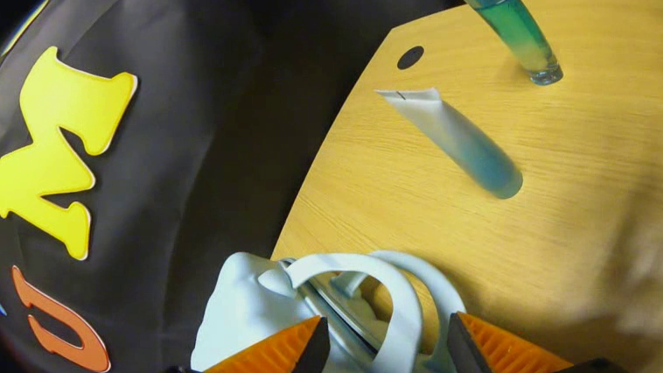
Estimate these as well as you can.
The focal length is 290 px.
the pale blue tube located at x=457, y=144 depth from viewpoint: 11.9 cm.
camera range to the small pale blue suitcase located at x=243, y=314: 14.5 cm.
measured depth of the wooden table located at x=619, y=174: 9.4 cm.
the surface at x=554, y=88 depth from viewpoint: 14.9 cm.
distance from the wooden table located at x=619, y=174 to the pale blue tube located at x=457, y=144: 10.8 cm.
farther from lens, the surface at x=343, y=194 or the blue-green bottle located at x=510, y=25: The surface at x=343, y=194.
